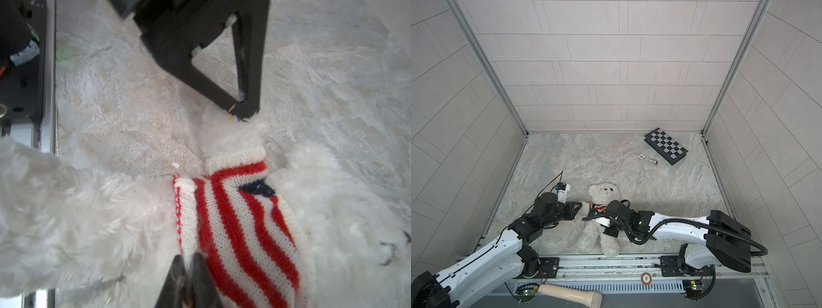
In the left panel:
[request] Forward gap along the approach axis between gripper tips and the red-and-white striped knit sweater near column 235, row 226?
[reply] Around 0.7 inches.
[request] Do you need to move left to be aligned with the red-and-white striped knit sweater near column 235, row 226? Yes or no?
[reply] No.
